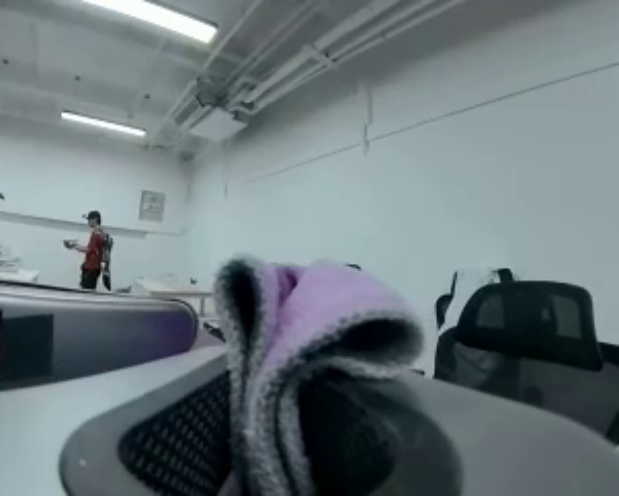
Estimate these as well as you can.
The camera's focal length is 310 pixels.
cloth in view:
Yes.
